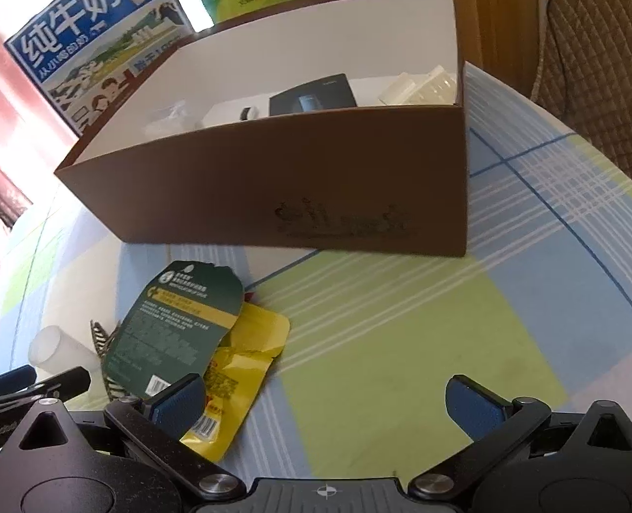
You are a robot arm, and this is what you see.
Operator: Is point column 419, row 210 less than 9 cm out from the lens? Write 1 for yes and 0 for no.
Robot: 0
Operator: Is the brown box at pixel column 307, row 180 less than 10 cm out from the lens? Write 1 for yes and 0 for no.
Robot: 0
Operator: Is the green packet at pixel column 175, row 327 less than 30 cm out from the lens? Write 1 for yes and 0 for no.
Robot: 1
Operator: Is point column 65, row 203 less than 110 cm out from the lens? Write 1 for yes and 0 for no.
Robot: 1
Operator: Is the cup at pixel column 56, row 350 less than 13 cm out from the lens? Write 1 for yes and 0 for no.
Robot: 0
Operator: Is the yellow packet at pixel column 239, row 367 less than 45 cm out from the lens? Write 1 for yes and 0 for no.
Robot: 1
